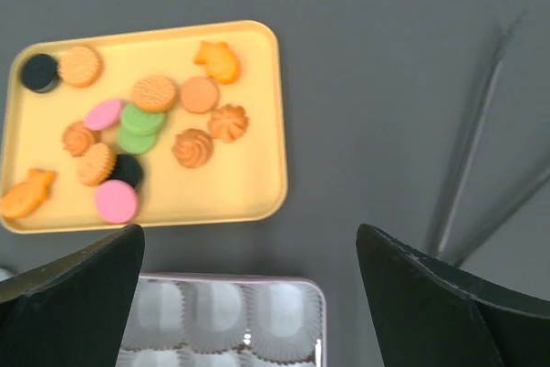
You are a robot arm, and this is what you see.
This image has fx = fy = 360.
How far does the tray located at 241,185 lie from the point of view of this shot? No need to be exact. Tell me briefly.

I'd estimate 37 centimeters.

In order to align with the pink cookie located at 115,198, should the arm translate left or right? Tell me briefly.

I'm going with left.

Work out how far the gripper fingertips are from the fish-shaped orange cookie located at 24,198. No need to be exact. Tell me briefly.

32 centimeters away.

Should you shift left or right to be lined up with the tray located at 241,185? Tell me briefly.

Left.

